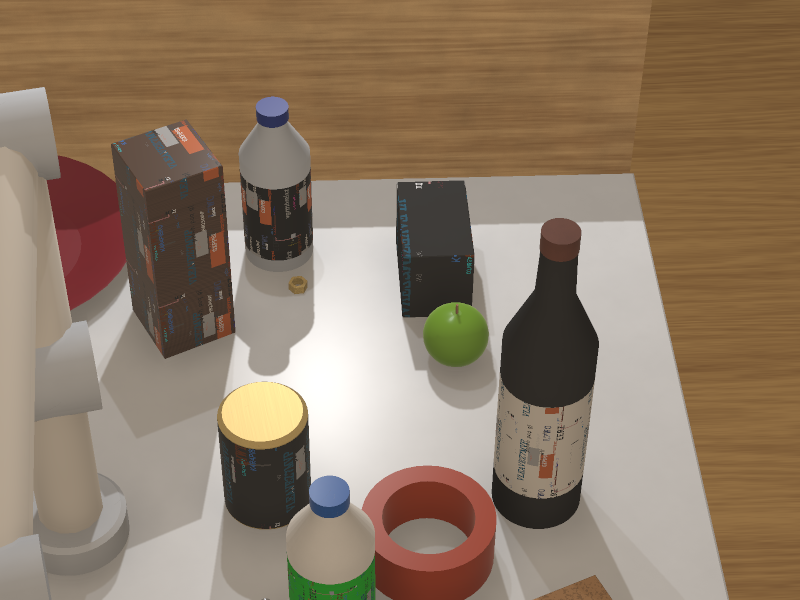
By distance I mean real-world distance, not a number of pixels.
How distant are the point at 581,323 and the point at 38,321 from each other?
16.16 inches

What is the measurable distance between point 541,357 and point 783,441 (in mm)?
1527

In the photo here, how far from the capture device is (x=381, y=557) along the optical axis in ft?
4.599

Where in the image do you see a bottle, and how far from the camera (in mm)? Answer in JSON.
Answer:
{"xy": [545, 391], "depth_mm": 1367}

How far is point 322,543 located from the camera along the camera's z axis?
1.299 m

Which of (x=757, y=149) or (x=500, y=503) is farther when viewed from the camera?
(x=757, y=149)

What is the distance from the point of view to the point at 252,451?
1.407 meters

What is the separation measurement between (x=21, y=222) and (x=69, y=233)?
47.5 cm

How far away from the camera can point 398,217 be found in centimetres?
167.5

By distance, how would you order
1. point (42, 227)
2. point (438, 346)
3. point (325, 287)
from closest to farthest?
point (42, 227), point (438, 346), point (325, 287)

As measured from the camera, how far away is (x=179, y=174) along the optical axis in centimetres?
150.0

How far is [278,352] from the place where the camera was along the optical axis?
1.631 metres

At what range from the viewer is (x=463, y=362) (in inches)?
62.78

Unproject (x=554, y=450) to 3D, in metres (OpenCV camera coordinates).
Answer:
(0.124, 0.121, 1.414)

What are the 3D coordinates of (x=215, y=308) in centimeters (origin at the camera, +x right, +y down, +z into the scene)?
(-16.9, 0.8, 161.4)

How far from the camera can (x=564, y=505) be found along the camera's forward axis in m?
1.471

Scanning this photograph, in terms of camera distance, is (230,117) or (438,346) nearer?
(438,346)

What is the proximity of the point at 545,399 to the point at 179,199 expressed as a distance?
37.0 cm
